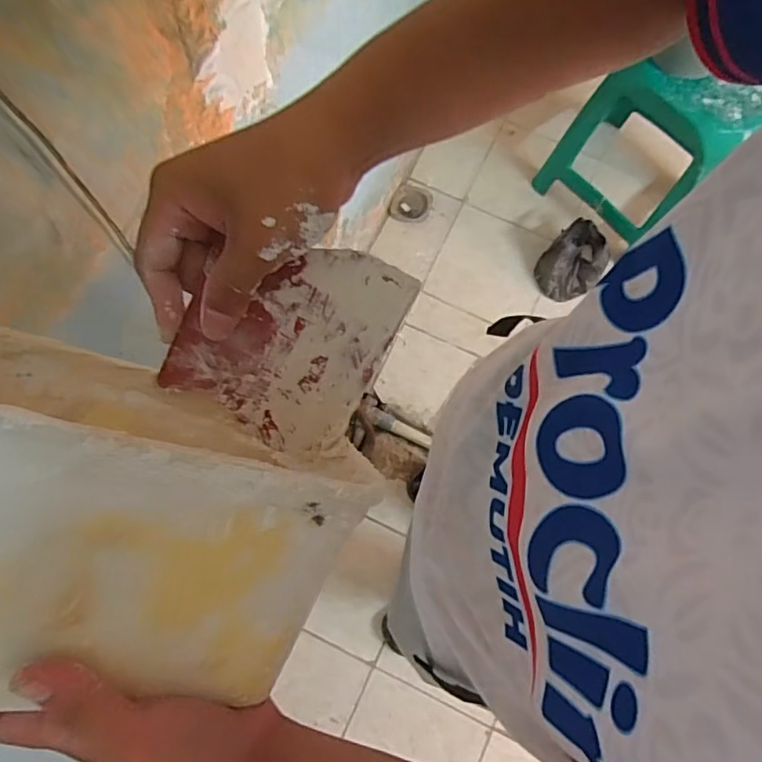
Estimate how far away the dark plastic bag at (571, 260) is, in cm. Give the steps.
Edge pixels: (600, 230), (544, 296)
Actual size: about 23.1 cm
Apparent size = sqrt((600 - 544)^2 + (296 - 230)^2) = 87 px
Focal length: about 570 px
Depth = focal length * actual size / apparent size = 570 * 23.1 / 87 = 151.3 cm
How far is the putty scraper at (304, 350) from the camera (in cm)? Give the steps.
Edge pixels: (377, 256), (271, 448)
Actual size: about 12.0 cm
Apparent size = sqrt((377 - 271)^2 + (448 - 256)^2) = 219 px
Depth = focal length * actual size / apparent size = 570 * 12.0 / 219 = 31.2 cm
